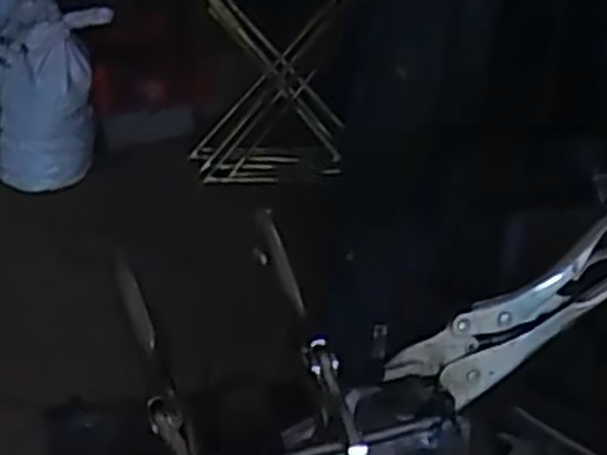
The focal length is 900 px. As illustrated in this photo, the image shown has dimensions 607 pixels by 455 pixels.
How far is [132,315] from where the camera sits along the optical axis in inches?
18.66

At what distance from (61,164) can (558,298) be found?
2.160 m

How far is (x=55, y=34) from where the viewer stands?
2.296 m

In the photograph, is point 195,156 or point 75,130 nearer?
point 75,130

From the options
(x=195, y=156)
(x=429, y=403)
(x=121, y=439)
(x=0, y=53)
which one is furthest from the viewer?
(x=195, y=156)

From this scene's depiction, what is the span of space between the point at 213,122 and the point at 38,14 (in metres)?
0.569

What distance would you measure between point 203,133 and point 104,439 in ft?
6.904

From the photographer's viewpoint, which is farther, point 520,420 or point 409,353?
point 520,420

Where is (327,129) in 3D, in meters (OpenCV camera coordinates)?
(0.067, -0.280, 2.573)

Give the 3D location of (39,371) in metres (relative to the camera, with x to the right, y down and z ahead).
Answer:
(-0.596, 0.325, 2.046)

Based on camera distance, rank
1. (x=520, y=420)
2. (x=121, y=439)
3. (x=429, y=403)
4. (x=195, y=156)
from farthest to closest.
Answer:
(x=195, y=156), (x=520, y=420), (x=121, y=439), (x=429, y=403)

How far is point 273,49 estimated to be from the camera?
2.606 m

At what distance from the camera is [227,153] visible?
2678 mm

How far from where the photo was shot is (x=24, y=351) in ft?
7.106

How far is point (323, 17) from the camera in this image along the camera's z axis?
2.499 metres

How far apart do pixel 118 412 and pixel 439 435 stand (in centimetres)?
25.6

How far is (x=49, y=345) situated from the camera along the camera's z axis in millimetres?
2245

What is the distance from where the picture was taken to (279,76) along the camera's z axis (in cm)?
263.4

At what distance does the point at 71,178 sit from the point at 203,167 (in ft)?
1.258

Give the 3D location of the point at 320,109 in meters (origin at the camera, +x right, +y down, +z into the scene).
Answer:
(0.047, -0.337, 2.580)

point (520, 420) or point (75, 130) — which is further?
point (75, 130)

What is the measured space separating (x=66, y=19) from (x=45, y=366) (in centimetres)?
90.2

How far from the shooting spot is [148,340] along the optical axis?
474 millimetres
